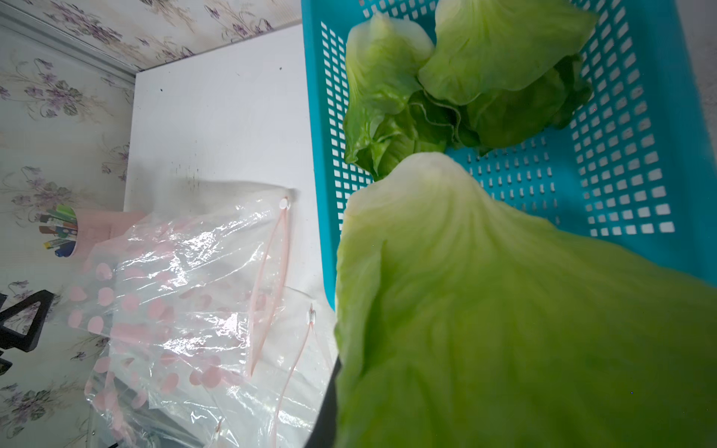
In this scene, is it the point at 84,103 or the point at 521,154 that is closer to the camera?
the point at 521,154

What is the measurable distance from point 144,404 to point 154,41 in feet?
2.223

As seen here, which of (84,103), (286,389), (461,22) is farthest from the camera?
(84,103)

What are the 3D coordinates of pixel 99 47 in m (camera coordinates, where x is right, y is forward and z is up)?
(-0.607, 0.583, 0.379)

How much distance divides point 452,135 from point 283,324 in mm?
342

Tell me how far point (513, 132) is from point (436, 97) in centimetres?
8.2

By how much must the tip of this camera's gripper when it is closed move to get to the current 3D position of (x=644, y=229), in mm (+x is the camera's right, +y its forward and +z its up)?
(197, 80, 46)

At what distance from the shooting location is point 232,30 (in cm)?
49.4

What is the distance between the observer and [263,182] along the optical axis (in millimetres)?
427

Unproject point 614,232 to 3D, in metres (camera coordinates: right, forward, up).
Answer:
(0.204, 0.202, -0.008)

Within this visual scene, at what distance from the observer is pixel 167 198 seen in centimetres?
54.9

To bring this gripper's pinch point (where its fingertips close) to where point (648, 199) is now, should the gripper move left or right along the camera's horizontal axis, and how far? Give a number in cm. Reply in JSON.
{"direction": "right", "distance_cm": 19.5}

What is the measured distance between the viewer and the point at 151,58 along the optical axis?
1.972ft

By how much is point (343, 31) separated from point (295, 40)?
157 mm

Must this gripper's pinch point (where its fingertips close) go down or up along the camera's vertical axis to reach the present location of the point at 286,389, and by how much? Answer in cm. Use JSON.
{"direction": "down", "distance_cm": 18.9}

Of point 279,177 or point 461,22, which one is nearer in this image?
point 461,22

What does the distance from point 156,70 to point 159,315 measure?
53.7 centimetres

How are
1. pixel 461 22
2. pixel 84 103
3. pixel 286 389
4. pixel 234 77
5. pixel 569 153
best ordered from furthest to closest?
1. pixel 84 103
2. pixel 234 77
3. pixel 286 389
4. pixel 569 153
5. pixel 461 22

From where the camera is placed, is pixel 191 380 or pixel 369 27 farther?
pixel 191 380

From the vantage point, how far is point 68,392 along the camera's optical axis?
2.043 ft

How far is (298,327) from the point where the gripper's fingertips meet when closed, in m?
0.316

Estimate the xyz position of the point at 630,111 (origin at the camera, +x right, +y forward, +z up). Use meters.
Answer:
(0.189, 0.176, 0.073)

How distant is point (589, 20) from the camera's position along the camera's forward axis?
16.9 cm

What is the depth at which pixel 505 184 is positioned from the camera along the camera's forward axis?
0.882ft

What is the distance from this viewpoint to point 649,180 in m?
0.168

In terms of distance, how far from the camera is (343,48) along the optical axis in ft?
0.979

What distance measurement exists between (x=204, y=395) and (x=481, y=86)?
0.530m
